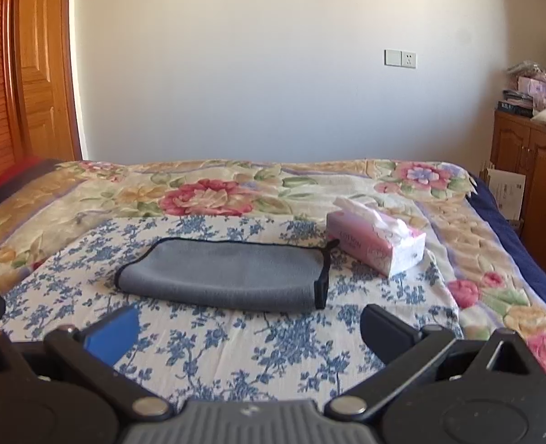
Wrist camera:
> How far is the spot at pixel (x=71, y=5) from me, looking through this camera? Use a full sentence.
Relative to the camera, the spot at pixel (x=71, y=5) sits at a depth of 1566 mm.
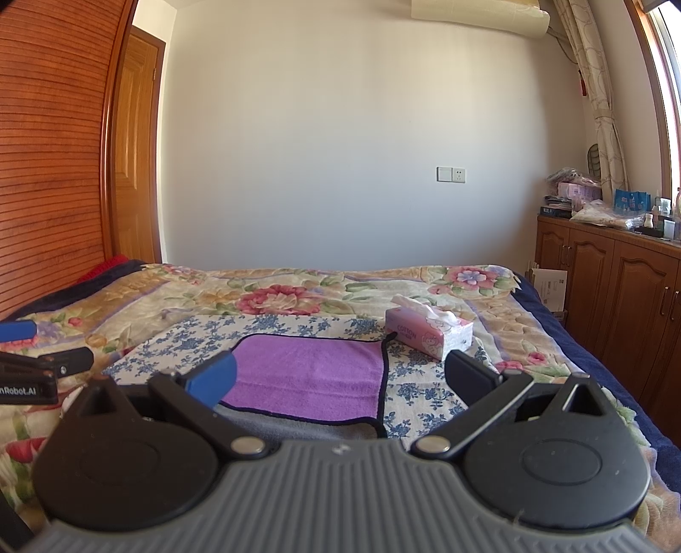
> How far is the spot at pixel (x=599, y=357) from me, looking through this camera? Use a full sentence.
Relative to the camera, the spot at pixel (x=599, y=357) sits at a depth of 1058 mm.
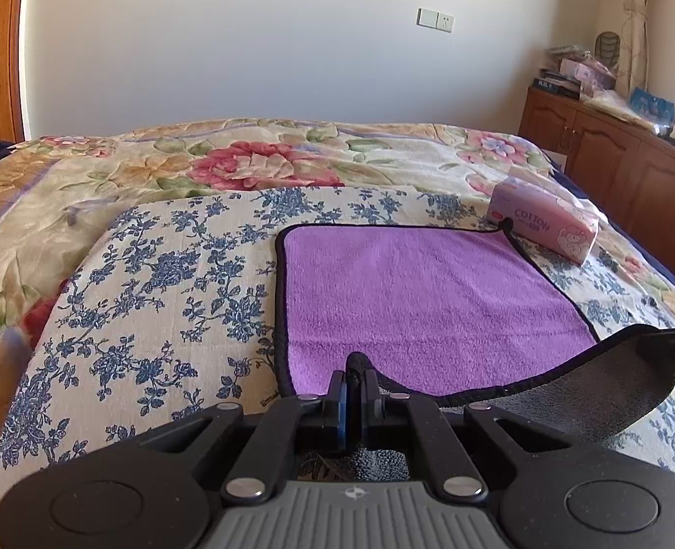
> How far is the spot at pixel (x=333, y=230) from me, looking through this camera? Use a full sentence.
Relative to the camera, the spot at pixel (x=333, y=230) sits at a depth of 411 mm.
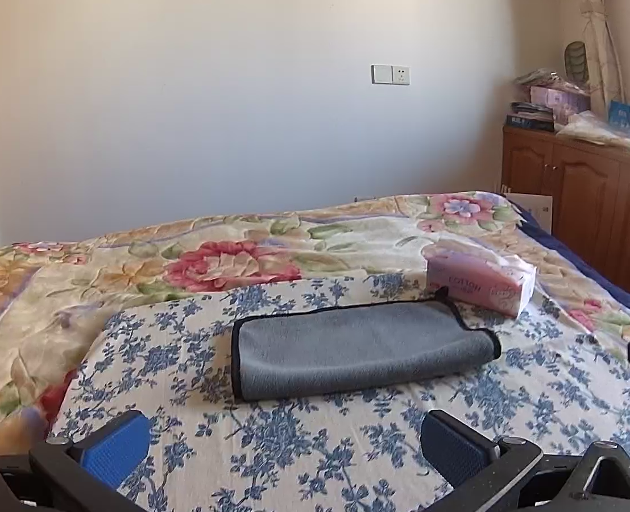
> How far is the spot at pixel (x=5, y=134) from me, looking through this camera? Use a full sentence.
Relative to the camera, the spot at pixel (x=5, y=134) sits at a depth of 1520 mm.
